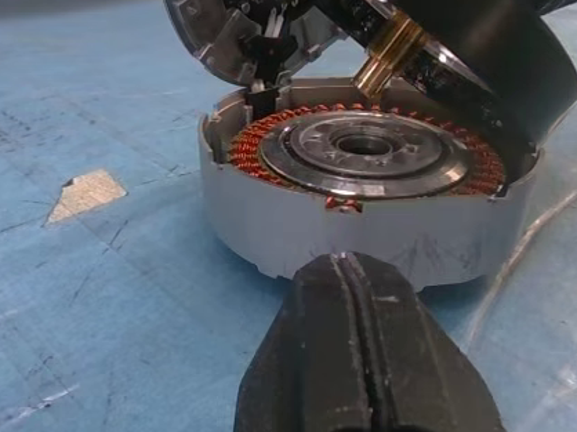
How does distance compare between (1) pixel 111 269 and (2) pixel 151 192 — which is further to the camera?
(2) pixel 151 192

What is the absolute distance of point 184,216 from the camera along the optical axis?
175 mm

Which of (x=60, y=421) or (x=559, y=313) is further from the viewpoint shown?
(x=559, y=313)

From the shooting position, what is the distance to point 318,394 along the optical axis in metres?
0.062

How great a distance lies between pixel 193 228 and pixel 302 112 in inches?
2.07

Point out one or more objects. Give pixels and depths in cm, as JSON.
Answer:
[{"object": "motor housing", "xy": [366, 206], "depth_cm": 12.3}]

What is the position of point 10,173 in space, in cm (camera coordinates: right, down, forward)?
(-10.2, -1.6, 19.9)

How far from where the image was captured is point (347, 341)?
0.228 feet

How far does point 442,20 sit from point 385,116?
0.071 m

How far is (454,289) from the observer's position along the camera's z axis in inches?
5.68

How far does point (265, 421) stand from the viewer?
63 mm

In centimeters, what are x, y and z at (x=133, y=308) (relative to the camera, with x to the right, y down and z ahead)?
(-3.9, 2.3, 13.5)

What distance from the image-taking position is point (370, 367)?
66mm

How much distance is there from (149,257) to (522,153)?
0.348 feet

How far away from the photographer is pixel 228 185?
0.136 meters

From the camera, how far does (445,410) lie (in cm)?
6.0

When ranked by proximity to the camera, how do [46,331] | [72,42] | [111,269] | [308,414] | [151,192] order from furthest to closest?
[72,42] > [151,192] > [111,269] > [46,331] > [308,414]

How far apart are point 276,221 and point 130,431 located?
0.056 metres
